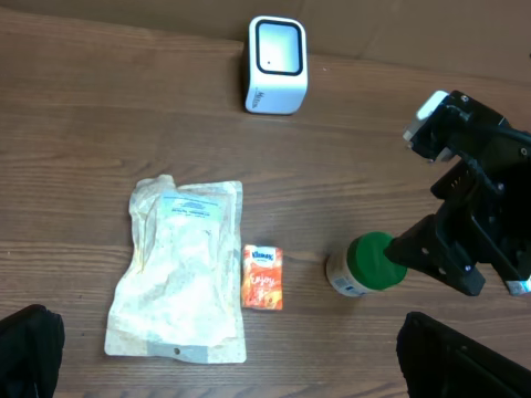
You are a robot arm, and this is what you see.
From the wrist camera's view, which side of the pale pouch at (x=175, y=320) faces away from the gripper: left or right?
Left.
If this photo were rotated 90 degrees clockwise, would the pale pouch be below or above the packet at (x=261, y=291)?
Above.
